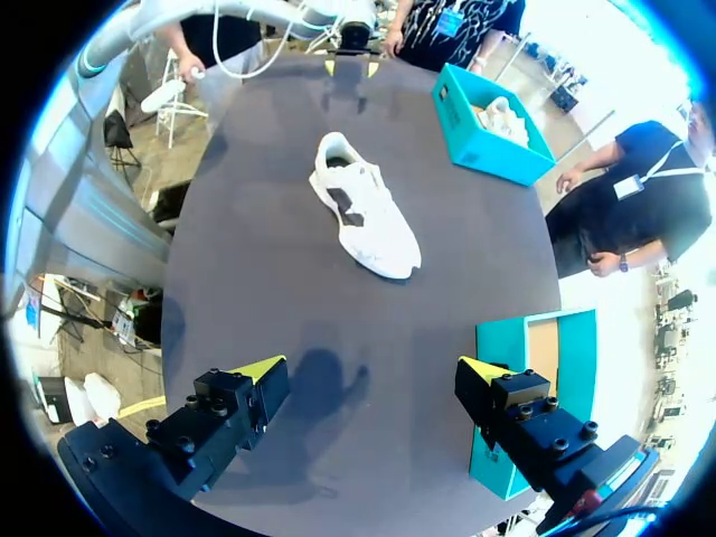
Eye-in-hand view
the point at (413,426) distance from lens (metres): 0.374
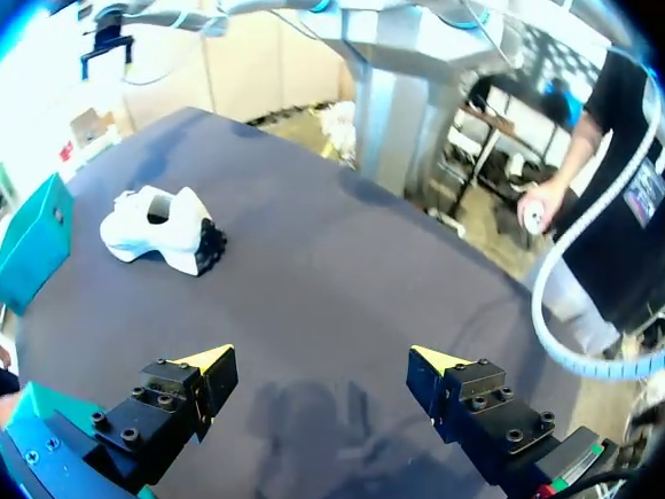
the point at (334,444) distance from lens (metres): 0.204
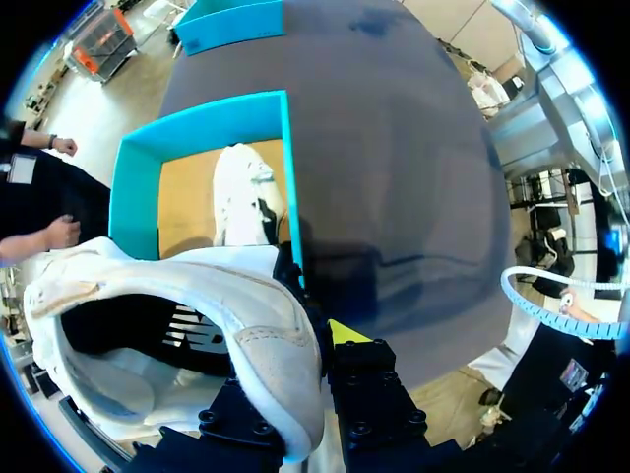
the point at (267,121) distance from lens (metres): 0.298
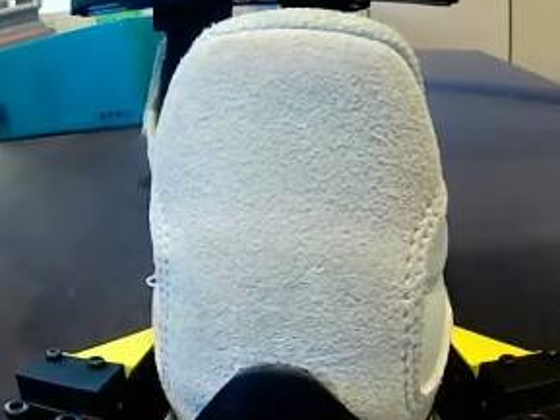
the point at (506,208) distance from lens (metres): 0.236
